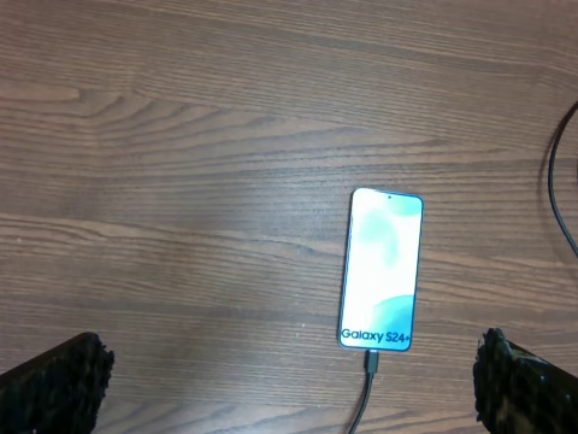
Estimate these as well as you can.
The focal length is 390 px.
Prompt: I need to center on the phone near column 385, row 211. Shift left or right?
Response: Right, as far as I can tell.

Prompt: Along the line the hand is pointing, how far ahead of the fingertips does the phone near column 385, row 211 lie in centimetres?
Response: The phone near column 385, row 211 is 29.1 centimeters ahead.

